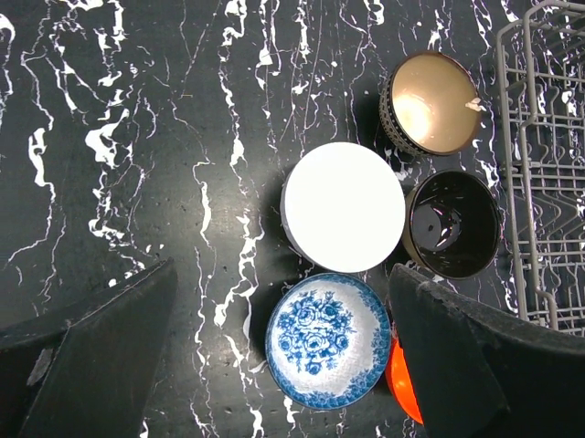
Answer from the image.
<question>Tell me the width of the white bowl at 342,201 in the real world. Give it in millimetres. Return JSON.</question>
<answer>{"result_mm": 118}</answer>
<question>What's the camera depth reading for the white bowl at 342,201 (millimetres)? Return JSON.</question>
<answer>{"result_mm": 320}</answer>
